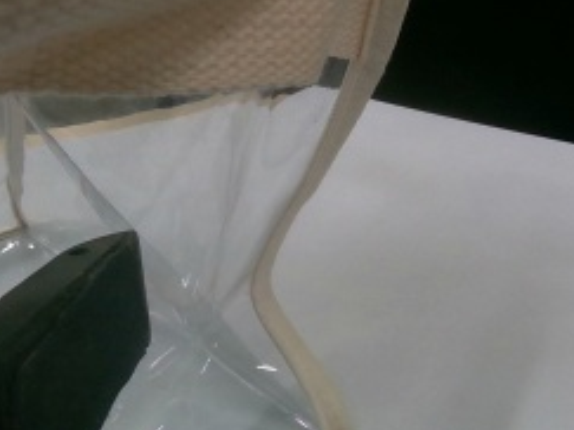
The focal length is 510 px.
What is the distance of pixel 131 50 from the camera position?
68 mm

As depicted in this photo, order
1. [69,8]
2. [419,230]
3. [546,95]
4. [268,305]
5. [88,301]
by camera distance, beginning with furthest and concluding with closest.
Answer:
[546,95], [419,230], [268,305], [88,301], [69,8]

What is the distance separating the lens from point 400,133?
55.7 centimetres

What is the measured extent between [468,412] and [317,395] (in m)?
0.065

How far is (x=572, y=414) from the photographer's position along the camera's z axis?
19.8cm

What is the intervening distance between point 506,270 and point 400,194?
0.119m

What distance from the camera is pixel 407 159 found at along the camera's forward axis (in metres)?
0.480

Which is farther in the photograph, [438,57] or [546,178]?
[438,57]

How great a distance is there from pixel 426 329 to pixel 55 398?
8.12 inches

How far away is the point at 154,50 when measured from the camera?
71 millimetres

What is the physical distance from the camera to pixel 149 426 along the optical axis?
189mm

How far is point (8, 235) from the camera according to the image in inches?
12.27

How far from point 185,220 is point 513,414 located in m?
0.216

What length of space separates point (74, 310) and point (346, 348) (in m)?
0.175

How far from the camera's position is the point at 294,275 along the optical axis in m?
0.287

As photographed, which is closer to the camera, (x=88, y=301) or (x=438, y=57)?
(x=88, y=301)

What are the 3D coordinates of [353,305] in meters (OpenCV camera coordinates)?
(0.035, 0.047, 0.262)

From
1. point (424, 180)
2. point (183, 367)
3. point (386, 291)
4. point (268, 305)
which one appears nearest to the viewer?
point (268, 305)

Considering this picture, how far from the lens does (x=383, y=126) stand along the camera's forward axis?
22.86 inches

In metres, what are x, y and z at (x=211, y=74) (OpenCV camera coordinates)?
(-0.011, -0.021, 0.077)

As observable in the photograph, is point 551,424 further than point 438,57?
No

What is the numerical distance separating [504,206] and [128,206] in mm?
278

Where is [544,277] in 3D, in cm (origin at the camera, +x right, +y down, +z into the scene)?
(15.4, 3.8, 29.3)
